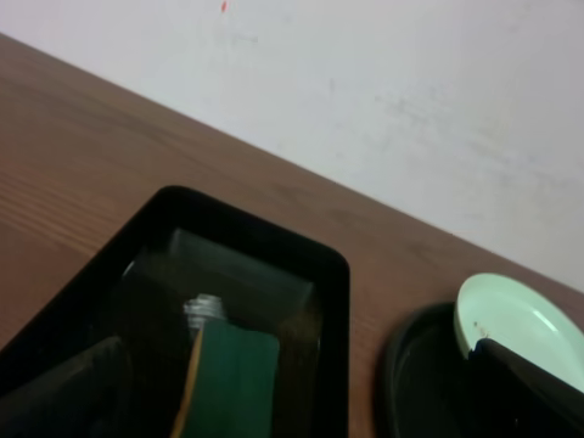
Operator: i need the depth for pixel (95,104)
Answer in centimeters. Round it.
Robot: approx. 53 centimetres
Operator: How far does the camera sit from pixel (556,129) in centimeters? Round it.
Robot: approx. 53 centimetres
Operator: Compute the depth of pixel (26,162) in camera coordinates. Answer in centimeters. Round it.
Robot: approx. 38 centimetres
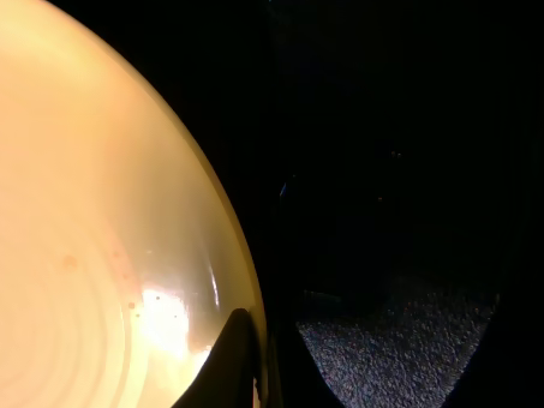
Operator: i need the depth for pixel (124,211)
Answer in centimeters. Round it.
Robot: approx. 10 centimetres
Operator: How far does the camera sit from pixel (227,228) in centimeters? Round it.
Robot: approx. 9 centimetres
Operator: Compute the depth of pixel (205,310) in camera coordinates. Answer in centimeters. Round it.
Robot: approx. 10 centimetres
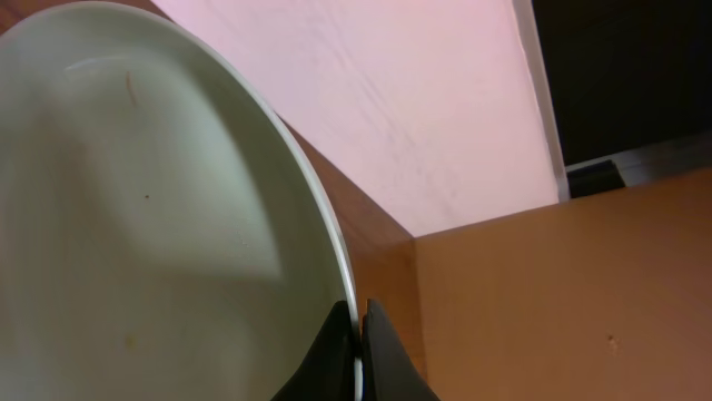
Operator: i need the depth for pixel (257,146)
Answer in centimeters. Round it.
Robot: approx. 12 centimetres
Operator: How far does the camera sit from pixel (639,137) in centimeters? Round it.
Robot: approx. 69 centimetres
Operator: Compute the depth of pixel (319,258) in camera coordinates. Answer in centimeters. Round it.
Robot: approx. 11 centimetres
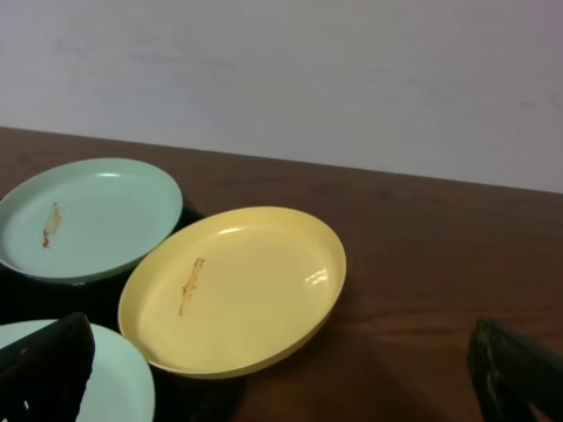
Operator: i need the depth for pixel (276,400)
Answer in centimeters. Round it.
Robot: approx. 26 centimetres
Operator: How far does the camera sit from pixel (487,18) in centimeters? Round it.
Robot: approx. 48 centimetres
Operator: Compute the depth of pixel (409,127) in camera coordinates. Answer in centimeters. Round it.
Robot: approx. 57 centimetres
